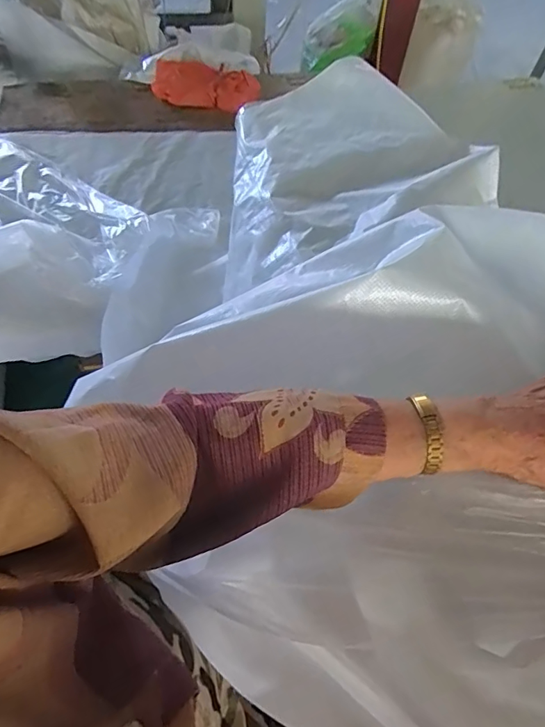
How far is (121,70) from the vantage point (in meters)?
1.286

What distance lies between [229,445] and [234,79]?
3.928 ft

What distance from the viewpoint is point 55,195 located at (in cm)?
98.2

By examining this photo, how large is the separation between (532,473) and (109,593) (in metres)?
0.299

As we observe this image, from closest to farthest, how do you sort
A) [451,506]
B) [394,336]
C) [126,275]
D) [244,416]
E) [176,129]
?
[244,416], [451,506], [394,336], [126,275], [176,129]

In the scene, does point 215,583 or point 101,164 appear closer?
point 215,583

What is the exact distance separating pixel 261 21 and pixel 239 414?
183.9cm

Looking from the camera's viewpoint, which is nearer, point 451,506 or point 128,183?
point 451,506

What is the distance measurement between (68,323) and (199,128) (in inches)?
24.22

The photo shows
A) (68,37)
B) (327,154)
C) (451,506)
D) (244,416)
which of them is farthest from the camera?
(68,37)

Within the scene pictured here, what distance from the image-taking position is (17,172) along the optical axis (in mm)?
1006

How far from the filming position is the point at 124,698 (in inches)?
10.82

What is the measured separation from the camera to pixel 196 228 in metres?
0.933

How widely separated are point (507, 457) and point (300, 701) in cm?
22.7

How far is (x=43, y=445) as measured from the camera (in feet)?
0.760

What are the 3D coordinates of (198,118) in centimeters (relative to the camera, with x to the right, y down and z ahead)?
(-18.6, -60.6, 117.7)

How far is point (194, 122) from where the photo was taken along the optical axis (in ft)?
3.826

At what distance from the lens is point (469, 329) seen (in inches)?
15.45

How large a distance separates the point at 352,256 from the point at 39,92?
119.1cm

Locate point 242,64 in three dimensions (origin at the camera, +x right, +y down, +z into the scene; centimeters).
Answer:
(-8.8, -83.6, 134.2)

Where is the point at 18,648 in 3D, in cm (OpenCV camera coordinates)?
(-13.6, 15.2, 23.3)

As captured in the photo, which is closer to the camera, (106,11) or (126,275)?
(126,275)

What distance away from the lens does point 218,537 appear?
0.292 meters
